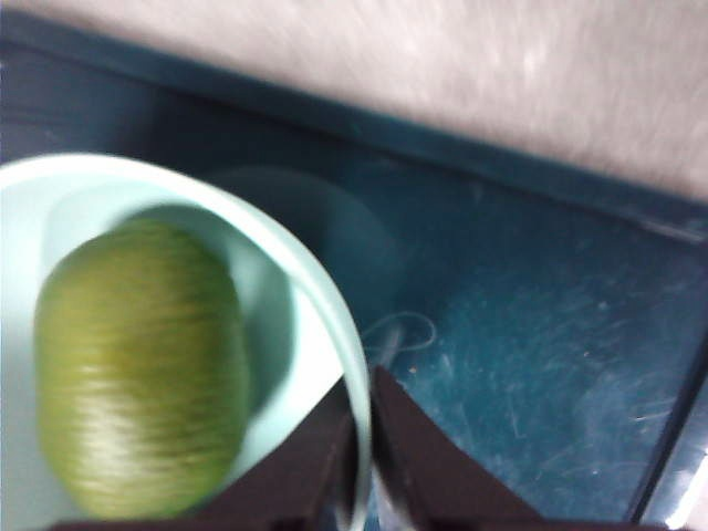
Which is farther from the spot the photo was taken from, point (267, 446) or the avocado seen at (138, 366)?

Probably point (267, 446).

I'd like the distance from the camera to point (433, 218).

I'd estimate 15.1 centimeters.

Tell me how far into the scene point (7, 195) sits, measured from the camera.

It's about 11.0 centimeters away.

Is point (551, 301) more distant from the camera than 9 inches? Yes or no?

no

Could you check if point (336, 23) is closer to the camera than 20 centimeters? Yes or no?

yes

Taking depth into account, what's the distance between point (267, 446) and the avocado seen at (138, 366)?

Estimated: 5.1 centimeters.

